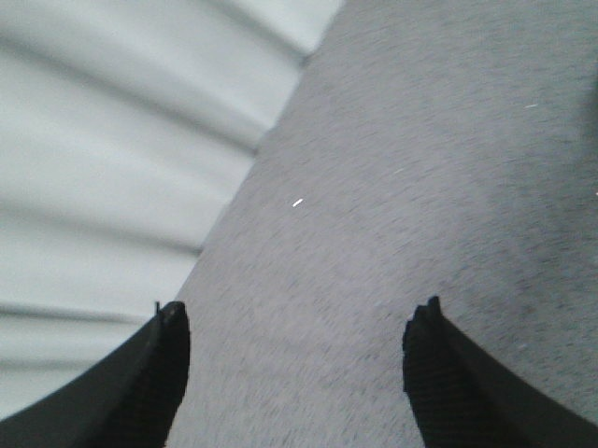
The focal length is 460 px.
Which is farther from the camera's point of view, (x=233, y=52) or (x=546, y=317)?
(x=233, y=52)

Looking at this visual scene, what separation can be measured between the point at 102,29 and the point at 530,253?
0.427 metres

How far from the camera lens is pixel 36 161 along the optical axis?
0.469m

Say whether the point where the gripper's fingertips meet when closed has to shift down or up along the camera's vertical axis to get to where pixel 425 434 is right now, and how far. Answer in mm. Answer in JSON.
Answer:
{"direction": "down", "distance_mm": 17}

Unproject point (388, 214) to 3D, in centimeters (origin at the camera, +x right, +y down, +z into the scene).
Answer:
(9.0, 0.9, 47.0)

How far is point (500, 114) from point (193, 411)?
0.464 m

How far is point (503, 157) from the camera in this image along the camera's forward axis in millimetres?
420

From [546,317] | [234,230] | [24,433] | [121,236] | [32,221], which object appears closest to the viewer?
[24,433]

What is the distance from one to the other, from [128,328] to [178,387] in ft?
1.778

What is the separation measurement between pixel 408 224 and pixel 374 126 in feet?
0.408

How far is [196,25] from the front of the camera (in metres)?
0.487

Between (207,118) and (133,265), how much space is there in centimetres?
20.0

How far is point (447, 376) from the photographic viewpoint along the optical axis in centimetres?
8.9

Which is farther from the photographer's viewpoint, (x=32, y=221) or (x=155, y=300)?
(x=155, y=300)

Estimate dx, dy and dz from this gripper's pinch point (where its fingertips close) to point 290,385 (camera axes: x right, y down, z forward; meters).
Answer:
(-0.010, 0.154, 0.362)

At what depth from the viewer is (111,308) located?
0.563 metres

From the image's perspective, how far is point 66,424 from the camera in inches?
2.54

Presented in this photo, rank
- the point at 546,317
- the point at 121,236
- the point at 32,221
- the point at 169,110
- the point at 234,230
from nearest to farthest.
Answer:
the point at 546,317 < the point at 32,221 < the point at 169,110 < the point at 121,236 < the point at 234,230

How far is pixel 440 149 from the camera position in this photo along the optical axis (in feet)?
1.503

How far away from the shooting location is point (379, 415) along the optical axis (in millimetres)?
416

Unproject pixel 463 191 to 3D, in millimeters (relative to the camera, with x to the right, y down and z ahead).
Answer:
(153, -13, 432)

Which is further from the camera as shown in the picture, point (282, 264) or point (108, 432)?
point (282, 264)

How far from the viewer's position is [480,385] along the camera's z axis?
0.256ft

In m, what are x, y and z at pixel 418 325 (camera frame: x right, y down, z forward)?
(0.027, 0.028, 0.107)

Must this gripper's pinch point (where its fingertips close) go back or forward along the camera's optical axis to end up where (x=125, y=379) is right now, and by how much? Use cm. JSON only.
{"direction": "back", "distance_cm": 3.9}

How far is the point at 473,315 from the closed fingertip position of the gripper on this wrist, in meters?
0.321

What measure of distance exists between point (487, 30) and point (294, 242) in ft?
0.981
